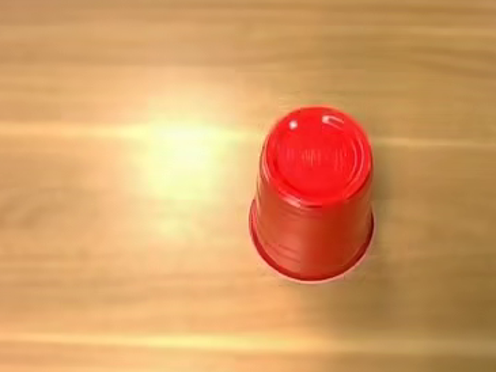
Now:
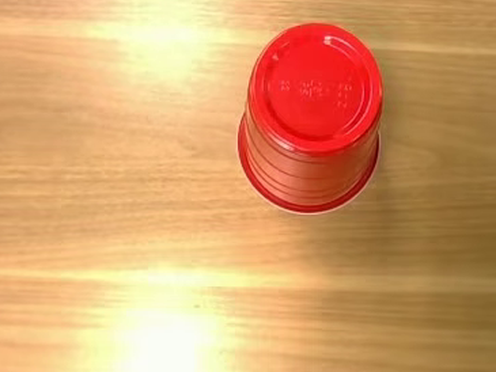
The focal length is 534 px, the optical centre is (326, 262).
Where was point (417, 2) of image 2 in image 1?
[402, 106]
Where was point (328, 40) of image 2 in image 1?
[326, 119]
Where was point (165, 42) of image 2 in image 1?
[188, 140]
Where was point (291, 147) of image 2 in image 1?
[296, 202]
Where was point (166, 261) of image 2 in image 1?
[180, 327]
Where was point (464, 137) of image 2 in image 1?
[449, 215]
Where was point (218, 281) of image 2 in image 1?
[227, 345]
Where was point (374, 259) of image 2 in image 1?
[373, 324]
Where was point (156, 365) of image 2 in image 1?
out of view
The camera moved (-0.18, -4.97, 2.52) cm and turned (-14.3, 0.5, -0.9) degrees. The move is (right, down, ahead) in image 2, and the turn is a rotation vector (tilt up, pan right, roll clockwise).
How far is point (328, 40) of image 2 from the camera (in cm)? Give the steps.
Match in image 1: (326, 119)
Lens distortion: small
With the camera's turn undone = (326, 119) rotated by (14.3, -0.5, 0.9) degrees = (325, -38)
Shift in y = -38 - 40 = -78 px
Pixels from centre = -38 - 262 = -300 px
Depth = (focal length × move down - pixels from centre × move ahead) / shift = (534 × (-4.97) - (-300) × 2.52) / (-78) = (-2653.98 - (-756)) / (-78) = -1897.98 / (-78) = 24.3 cm
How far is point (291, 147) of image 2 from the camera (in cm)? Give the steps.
Match in image 1: (296, 202)
Lens distortion: small
With the camera's turn undone = (296, 202) rotated by (14.3, -0.5, 0.9) degrees = (291, 59)
Shift in y = 59 - 147 = -88 px
Pixels from centre = 59 - 262 = -203 px
Depth = (focal length × move down - pixels from centre × move ahead) / shift = (534 × (-4.97) - (-203) × 2.52) / (-88) = (-2653.98 - (-511.56)) / (-88) = -2142.42 / (-88) = 24.3 cm
